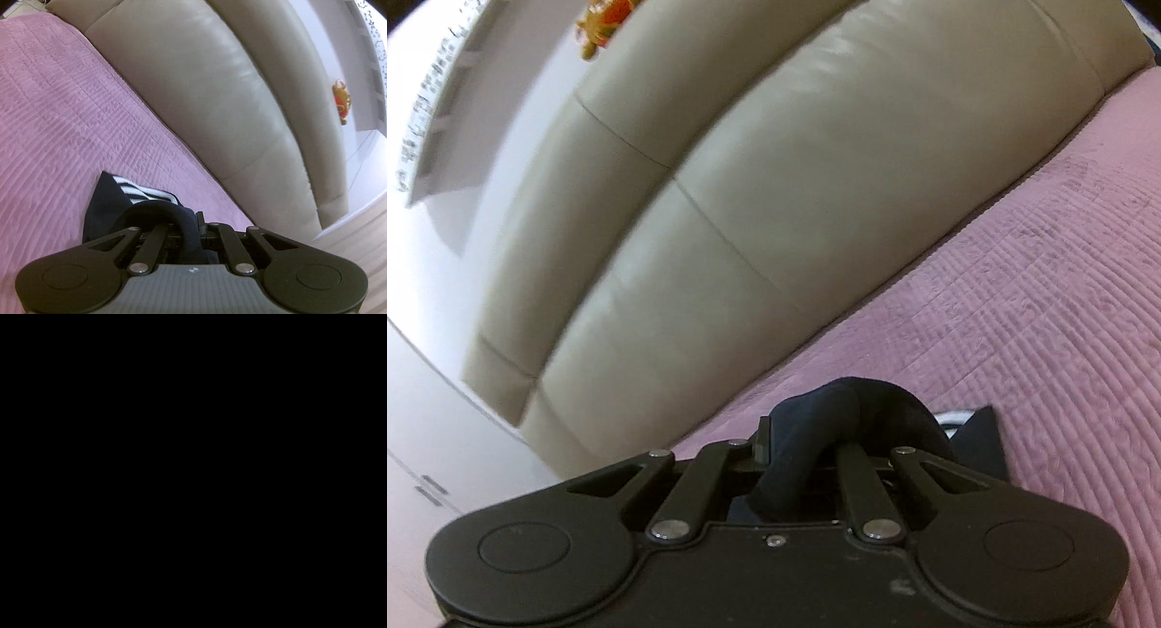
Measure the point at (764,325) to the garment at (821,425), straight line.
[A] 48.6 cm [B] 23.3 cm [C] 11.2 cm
A
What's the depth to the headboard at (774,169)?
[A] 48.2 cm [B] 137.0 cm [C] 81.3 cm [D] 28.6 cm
A
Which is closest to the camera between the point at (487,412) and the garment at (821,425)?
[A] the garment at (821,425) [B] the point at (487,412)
A
